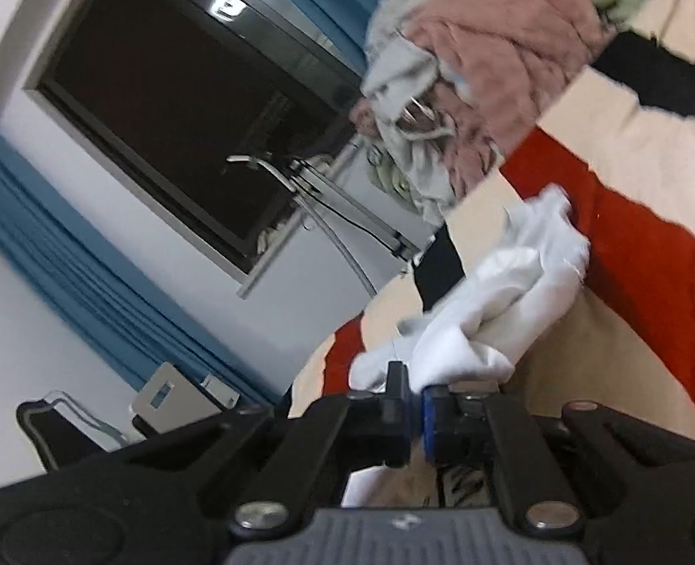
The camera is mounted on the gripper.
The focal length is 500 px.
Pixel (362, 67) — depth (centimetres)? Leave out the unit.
163

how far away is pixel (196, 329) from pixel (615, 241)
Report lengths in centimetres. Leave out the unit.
197

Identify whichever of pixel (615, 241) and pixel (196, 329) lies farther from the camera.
pixel (196, 329)

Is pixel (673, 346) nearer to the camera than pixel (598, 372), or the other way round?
pixel (673, 346)

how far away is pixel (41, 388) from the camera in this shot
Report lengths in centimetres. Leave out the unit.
175

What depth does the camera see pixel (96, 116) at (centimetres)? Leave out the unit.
197

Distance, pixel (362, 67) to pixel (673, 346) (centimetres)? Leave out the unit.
160

